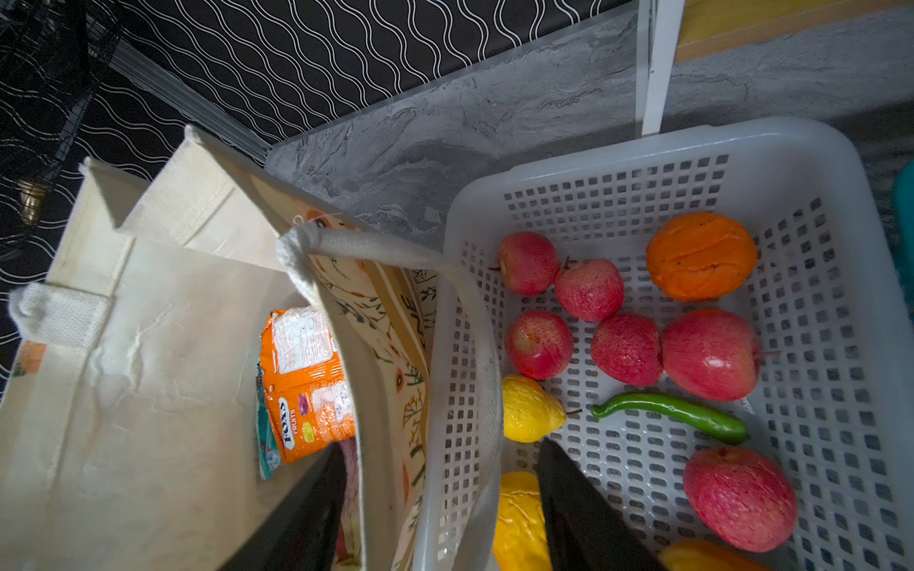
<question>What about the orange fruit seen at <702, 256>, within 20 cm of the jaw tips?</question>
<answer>no</answer>
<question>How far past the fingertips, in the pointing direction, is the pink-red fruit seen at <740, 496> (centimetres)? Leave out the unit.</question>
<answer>5.5</answer>
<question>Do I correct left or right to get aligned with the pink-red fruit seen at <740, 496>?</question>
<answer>right</answer>
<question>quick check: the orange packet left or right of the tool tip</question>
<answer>left</answer>
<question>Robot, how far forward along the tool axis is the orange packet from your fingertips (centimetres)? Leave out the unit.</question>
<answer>15.4</answer>
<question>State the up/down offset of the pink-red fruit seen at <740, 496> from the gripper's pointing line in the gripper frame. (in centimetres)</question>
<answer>11.3 down</answer>
